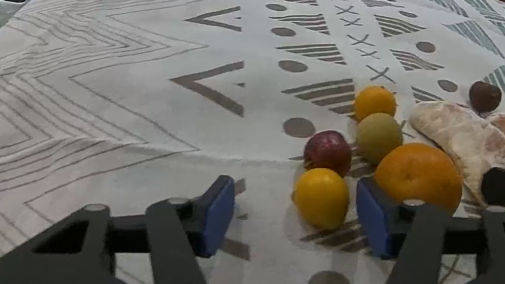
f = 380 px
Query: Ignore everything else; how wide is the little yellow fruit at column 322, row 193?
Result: Roughly 2.4 centimeters
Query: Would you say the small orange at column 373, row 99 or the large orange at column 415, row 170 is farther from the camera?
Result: The small orange
